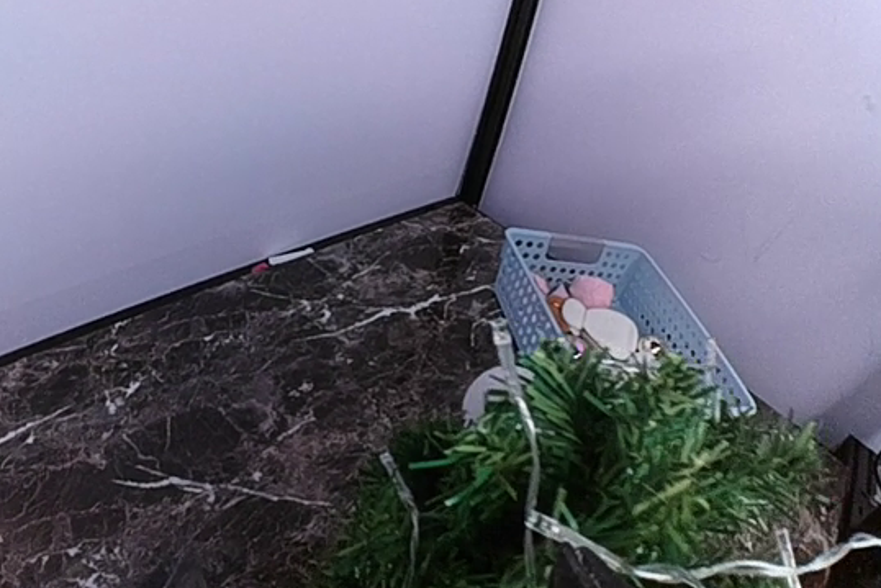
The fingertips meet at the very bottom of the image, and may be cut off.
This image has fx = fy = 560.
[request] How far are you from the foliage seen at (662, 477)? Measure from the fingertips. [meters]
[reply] 0.089 metres
